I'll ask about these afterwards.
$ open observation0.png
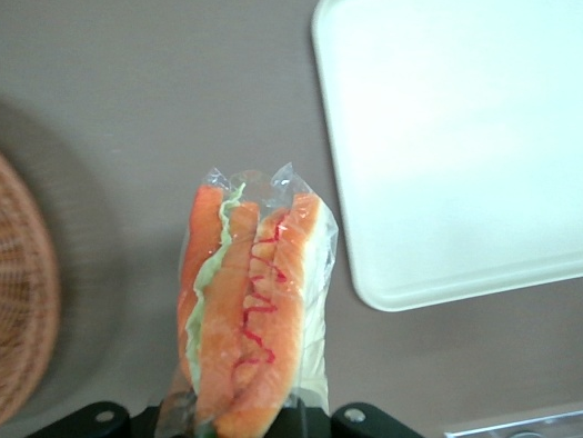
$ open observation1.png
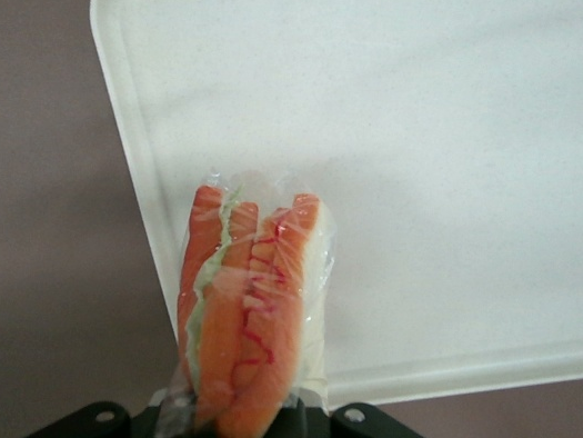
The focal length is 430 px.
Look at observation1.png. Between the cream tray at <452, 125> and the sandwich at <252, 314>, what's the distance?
It comes to 164mm.
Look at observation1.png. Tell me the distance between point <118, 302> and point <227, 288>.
Close to 160mm.
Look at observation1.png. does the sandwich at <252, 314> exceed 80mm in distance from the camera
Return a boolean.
true
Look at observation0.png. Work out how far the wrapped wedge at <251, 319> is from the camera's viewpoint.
Close to 120mm.
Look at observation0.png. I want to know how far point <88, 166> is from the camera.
Close to 349mm.
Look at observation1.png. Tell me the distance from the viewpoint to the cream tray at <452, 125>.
The camera is 230mm from the cream tray at <452, 125>.
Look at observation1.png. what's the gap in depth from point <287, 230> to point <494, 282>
The gap is 103mm.
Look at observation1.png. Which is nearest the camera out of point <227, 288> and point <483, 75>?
Point <227, 288>, it seems.
